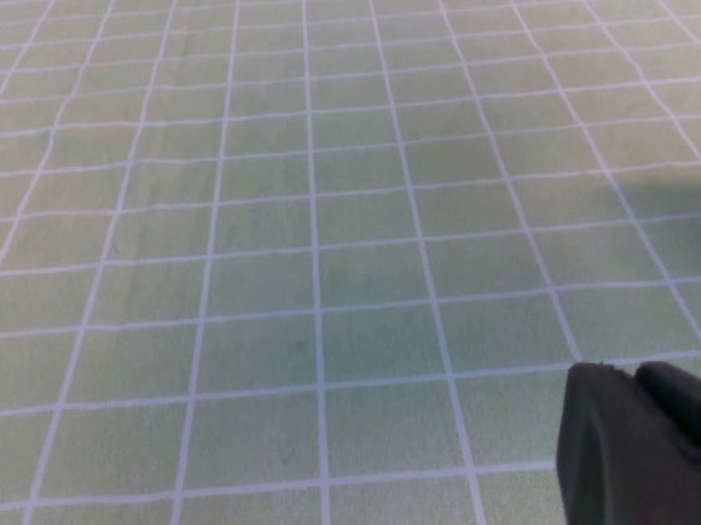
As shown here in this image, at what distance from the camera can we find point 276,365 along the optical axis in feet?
0.954

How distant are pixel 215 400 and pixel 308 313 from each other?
2.19 inches

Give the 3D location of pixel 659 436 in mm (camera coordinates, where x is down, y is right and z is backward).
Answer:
(21, 37, -88)

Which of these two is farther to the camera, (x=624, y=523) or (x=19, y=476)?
(x=19, y=476)

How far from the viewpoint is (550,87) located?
0.434m

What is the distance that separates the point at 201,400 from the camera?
11.03 inches

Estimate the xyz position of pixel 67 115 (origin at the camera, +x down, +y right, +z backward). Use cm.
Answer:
(-9.0, -17.2, -44.4)

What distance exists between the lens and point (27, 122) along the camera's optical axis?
1.447 feet

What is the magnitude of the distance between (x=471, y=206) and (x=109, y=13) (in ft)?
1.136

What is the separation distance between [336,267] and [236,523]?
0.126 metres

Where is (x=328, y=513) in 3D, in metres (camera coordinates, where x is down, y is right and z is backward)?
(0.084, -0.007, -0.243)

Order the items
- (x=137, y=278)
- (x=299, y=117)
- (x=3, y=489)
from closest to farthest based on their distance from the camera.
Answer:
(x=3, y=489) < (x=137, y=278) < (x=299, y=117)

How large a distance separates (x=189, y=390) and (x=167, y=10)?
36.4 centimetres

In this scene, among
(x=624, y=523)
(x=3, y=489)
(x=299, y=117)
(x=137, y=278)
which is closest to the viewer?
(x=624, y=523)

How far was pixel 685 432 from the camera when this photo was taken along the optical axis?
9.0 cm

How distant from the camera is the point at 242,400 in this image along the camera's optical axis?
0.279 meters

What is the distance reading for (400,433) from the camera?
10.39 inches

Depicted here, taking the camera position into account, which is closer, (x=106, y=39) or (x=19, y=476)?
(x=19, y=476)

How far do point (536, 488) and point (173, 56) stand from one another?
375 millimetres

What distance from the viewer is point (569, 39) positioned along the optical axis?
47.7 centimetres

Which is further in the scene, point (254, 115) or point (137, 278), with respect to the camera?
point (254, 115)

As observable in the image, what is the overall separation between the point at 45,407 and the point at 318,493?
0.376 feet

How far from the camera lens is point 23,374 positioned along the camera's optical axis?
0.295 meters
